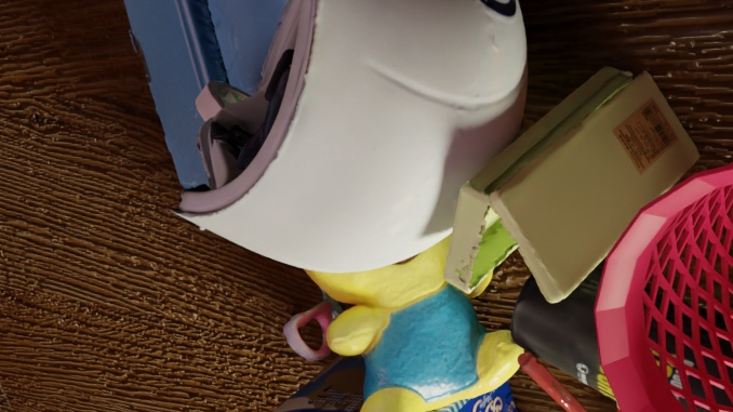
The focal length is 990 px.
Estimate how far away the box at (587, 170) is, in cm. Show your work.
Edge pixels: (457, 288), (658, 88)
Real size ≈ 16.2 cm
Apparent size = √((658 − 457)² + (288 − 88)²) = 284 px
Depth = focal length × real size ÷ apparent size = 990 × 16.2 ÷ 284 = 56.5 cm
